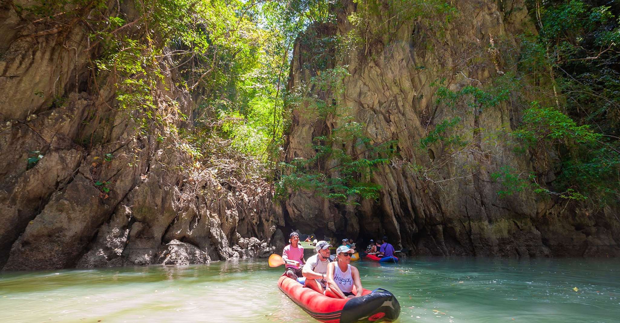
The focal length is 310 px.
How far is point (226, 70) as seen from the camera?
52.0 ft

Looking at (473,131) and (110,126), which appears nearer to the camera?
(110,126)

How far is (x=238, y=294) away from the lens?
6.07m

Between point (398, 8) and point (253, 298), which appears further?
point (398, 8)

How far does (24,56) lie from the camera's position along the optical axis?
883 cm

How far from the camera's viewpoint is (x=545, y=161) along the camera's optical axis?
47.0 feet

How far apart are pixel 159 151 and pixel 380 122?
10.2 m

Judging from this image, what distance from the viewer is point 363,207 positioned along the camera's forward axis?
16672 millimetres

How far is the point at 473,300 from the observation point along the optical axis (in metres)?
5.47

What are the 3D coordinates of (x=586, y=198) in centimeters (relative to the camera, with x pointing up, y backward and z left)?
(-148, -1267, -1115)

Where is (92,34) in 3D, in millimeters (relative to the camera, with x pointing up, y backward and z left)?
(3675, -9133, 6318)

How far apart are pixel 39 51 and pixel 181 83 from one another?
4614 millimetres

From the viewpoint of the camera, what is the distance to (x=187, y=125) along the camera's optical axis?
13.3 meters

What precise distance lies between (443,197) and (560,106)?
651 cm

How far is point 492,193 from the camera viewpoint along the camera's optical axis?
1429 centimetres

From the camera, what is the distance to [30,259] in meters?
8.36

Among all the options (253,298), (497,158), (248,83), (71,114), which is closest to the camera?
(253,298)

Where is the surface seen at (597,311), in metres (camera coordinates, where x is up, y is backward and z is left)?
(-2.19, -4.62, -4.22)

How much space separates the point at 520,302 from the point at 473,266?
5.88m

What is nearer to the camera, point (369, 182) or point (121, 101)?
point (121, 101)

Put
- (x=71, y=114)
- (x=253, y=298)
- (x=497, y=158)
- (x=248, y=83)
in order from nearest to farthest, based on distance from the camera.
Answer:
(x=253, y=298)
(x=71, y=114)
(x=497, y=158)
(x=248, y=83)

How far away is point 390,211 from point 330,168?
145 inches

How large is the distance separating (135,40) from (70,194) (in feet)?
16.1
